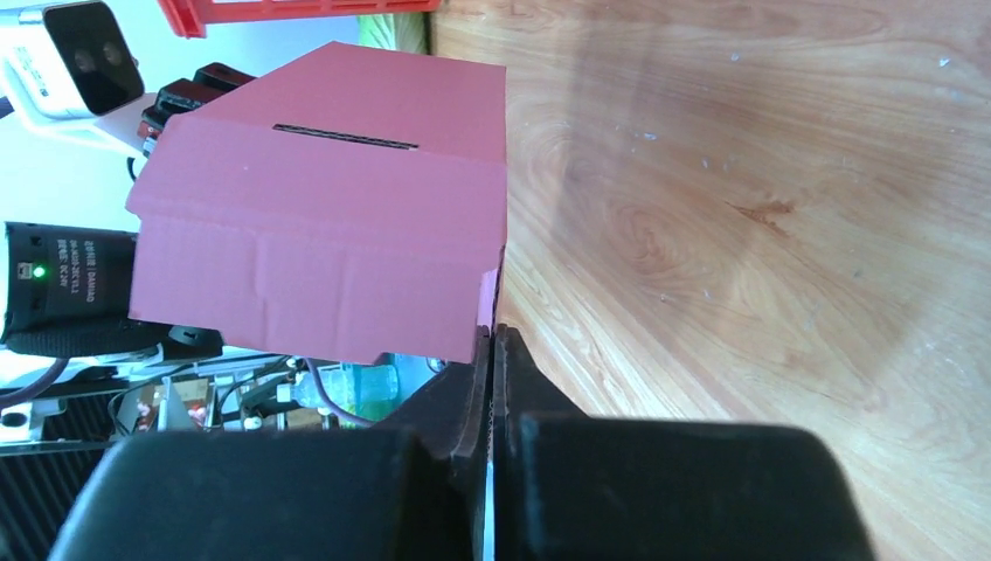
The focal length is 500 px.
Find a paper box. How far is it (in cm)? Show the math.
Pixel: (318, 199)
Opposite edges: (139, 176), (506, 223)
Span in pixels = √((506 − 139)² + (223 − 176)²) = 370 px
Physical span ≈ 8.0 cm
Depth = focal length × physical span ÷ span in pixels = 500 × 8.0 ÷ 370 = 10.8 cm
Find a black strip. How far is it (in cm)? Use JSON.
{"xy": [345, 137], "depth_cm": 12.3}
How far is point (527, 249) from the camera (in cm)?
37.3
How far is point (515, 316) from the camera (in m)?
0.403
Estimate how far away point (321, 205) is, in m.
0.110
